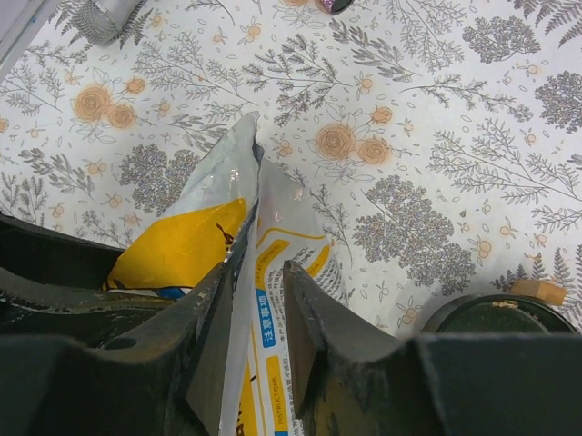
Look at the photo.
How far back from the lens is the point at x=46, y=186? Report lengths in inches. About 16.7 inches.
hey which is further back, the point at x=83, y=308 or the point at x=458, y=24 The point at x=458, y=24.
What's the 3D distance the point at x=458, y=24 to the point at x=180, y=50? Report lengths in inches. About 11.9 inches.
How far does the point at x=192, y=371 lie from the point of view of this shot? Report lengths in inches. About 2.7 inches.
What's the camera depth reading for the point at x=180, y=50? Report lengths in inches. About 17.3 inches.
